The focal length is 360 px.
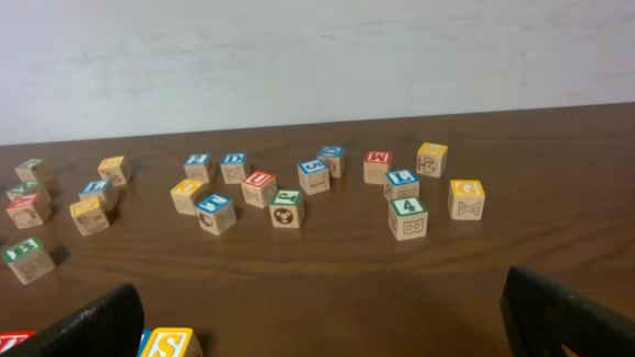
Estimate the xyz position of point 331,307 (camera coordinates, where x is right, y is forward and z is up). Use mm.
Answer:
(11, 294, -107)

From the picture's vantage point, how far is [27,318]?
1.018 feet

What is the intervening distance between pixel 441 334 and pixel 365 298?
0.211 feet

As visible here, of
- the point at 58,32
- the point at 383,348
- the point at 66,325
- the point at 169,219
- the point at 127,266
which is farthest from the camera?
the point at 58,32

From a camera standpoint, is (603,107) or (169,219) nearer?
(169,219)

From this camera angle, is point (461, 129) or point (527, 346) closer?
point (527, 346)

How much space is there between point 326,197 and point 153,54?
391mm

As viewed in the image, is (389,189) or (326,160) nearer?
(389,189)

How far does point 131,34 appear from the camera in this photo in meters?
0.563

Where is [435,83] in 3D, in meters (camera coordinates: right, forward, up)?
(0.194, 0.587, 0.157)

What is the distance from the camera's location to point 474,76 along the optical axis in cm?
57.9

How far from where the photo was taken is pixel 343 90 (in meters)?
0.600

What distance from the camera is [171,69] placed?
590 mm

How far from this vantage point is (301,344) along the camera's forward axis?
26.8 cm

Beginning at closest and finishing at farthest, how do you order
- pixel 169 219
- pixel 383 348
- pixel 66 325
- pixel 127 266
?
1. pixel 66 325
2. pixel 383 348
3. pixel 127 266
4. pixel 169 219

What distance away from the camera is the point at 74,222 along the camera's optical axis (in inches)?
15.41

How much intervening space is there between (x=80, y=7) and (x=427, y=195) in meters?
0.589

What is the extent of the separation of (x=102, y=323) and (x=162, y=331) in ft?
0.662

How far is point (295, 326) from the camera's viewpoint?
0.922 feet

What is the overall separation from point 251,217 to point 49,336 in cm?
34.1

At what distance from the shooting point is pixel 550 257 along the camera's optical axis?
0.318 meters

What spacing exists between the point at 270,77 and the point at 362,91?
0.156 meters

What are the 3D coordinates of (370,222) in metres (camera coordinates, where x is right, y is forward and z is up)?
(0.057, 0.381, -0.047)
